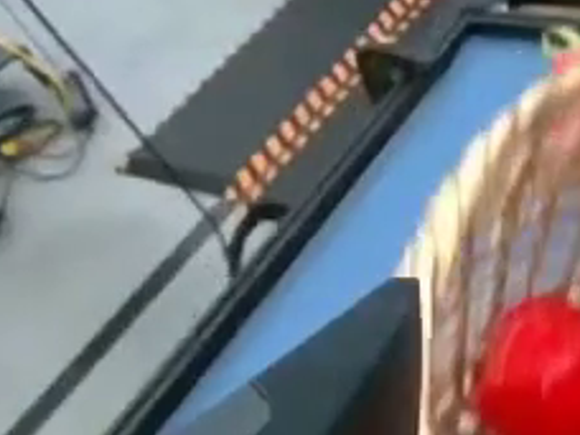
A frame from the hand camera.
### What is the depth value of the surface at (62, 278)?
222.8 cm

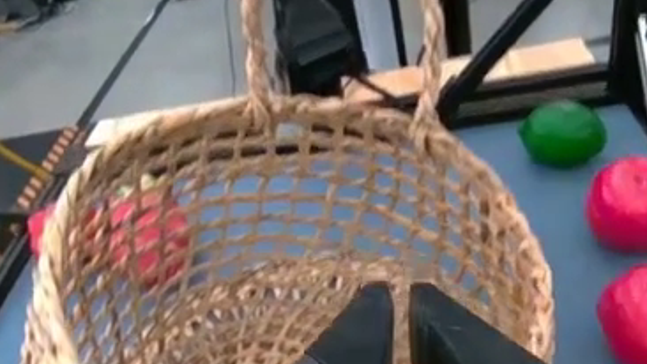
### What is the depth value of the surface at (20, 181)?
266.2 cm

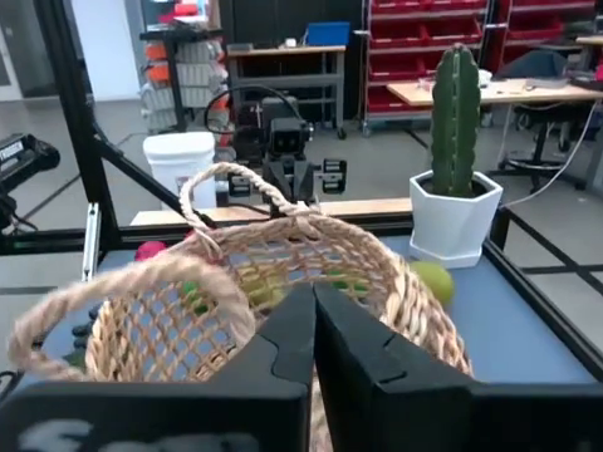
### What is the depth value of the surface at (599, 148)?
291.2 cm

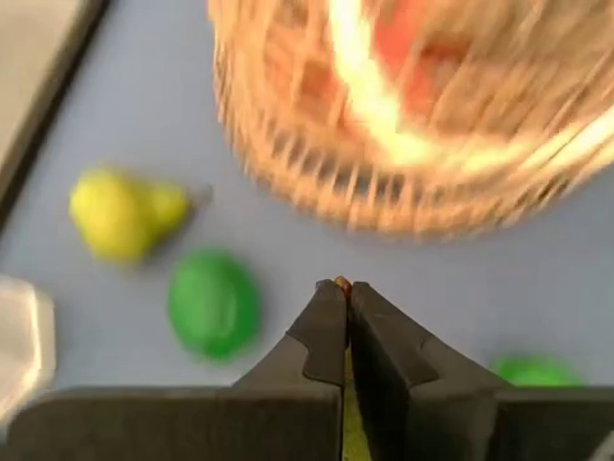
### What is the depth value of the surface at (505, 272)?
30.9 cm

